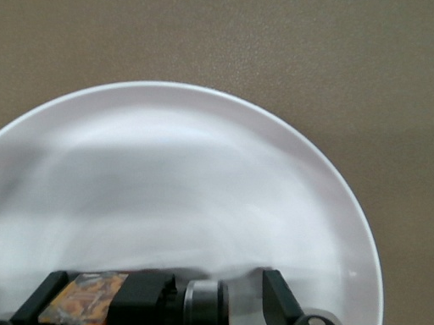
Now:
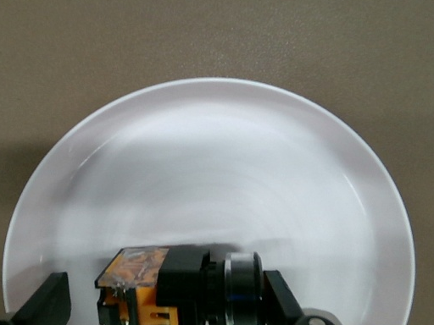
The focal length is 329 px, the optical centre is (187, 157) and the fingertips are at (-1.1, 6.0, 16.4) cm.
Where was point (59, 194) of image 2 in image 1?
out of view
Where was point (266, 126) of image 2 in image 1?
[222, 138]
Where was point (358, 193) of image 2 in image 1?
[324, 216]
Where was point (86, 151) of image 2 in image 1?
[19, 155]
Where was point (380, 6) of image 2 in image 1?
[351, 11]
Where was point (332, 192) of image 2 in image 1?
[296, 214]
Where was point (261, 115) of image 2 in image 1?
[216, 126]
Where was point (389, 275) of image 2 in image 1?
[356, 308]
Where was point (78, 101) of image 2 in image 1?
[14, 102]
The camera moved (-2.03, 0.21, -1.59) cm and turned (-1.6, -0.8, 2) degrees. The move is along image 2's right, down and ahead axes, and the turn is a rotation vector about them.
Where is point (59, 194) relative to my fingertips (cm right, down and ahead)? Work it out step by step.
In image 1: out of view, so can't triangulate
Depth by eye ≈ 15.1 cm
Right of the camera = (x - centre x) * depth / focal length = (59 - 187) * 15.1 / 329 = -5.9 cm
Down from the camera = (y - centre y) * depth / focal length = (194 - 157) * 15.1 / 329 = 1.7 cm
From the fingertips = (right, down, depth) - fingertips = (-5.9, 1.7, 15.1) - (-1.1, 6.0, 16.4) = (-4.8, -4.3, -1.3) cm
Between the fingers? no
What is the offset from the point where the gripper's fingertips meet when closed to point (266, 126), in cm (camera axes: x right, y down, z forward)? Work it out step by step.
In image 1: (222, 138)
Lens distortion: small
Without the rotation = (222, 138) rotated by (1.6, 0.8, -2) degrees = (226, 127)
Shift in x = 226 - 266 = -40 px
Pixels from centre = 226 - 187 = 39 px
Depth = (focal length * move right - pixels from centre * move ahead) / shift = (329 * (-2.03) - 39 * (-1.59)) / (-40) = (-667.87 - (-62.01)) / (-40) = -605.86 / (-40) = 15.1 cm
Right of the camera = (x - centre x) * depth / focal length = (266 - 187) * 15.1 / 329 = 3.6 cm
Down from the camera = (y - centre y) * depth / focal length = (126 - 157) * 15.1 / 329 = -1.4 cm
From the fingertips = (right, down, depth) - fingertips = (3.6, -1.4, 15.1) - (-1.1, 6.0, 16.4) = (4.7, -7.4, -1.3) cm
Between the fingers? no
